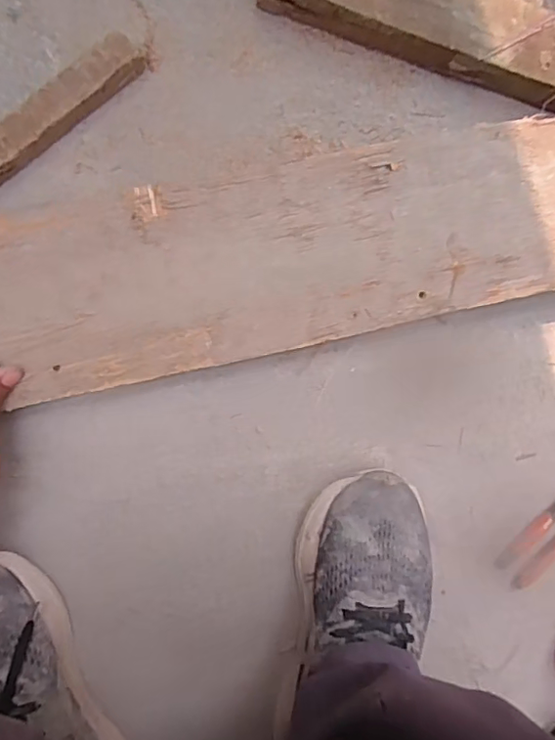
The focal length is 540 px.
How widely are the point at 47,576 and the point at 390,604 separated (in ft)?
0.944

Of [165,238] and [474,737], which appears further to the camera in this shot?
[165,238]

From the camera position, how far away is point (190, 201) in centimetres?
42.4

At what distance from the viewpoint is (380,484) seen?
17.27 inches

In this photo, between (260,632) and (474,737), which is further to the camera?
(260,632)

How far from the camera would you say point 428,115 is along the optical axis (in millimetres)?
482

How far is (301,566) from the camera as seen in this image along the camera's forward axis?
47.2cm

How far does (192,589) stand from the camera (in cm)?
47.9

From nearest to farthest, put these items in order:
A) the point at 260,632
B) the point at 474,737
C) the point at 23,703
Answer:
1. the point at 474,737
2. the point at 23,703
3. the point at 260,632

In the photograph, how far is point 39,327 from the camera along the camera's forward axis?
1.369ft

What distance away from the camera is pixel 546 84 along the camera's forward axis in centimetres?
45.9

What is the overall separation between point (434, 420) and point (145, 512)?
27.2 cm

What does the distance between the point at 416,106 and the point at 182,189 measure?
22.0 centimetres

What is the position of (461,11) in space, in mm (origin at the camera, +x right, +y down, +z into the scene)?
(145, -282, 438)

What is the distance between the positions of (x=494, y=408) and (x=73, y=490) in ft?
1.258

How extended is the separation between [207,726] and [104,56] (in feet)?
1.865

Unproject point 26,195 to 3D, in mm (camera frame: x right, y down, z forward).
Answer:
(-198, -137, 429)

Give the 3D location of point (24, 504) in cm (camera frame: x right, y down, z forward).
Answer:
(-21.2, 11.3, 45.0)

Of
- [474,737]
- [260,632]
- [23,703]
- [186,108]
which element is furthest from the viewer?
[260,632]

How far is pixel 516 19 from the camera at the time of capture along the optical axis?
0.448 m

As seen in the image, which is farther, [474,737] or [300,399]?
[300,399]

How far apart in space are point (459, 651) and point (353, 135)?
48.7cm

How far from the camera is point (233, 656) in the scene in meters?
0.493
